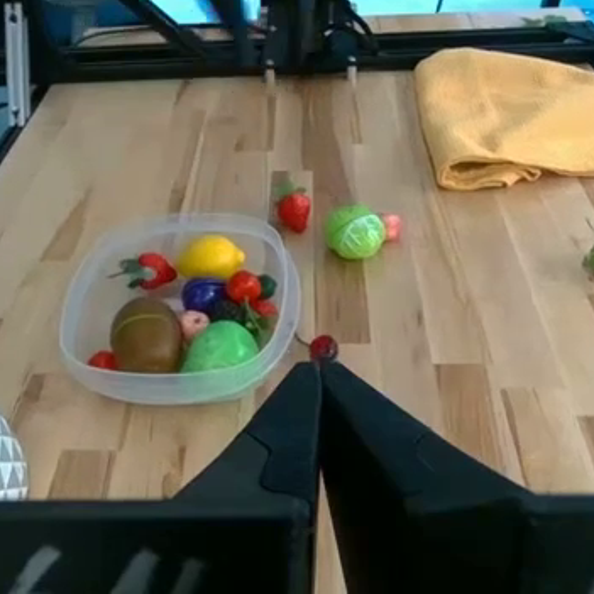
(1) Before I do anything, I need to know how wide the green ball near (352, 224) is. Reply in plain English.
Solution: The width of the green ball near (352, 224) is 5.0 centimeters.
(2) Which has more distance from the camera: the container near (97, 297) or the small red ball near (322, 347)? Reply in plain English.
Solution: Measured from the camera, the farther of the small red ball near (322, 347) and the container near (97, 297) is the container.
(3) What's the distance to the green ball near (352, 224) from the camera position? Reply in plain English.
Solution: The distance from the camera to the green ball near (352, 224) is 46.0 centimeters.
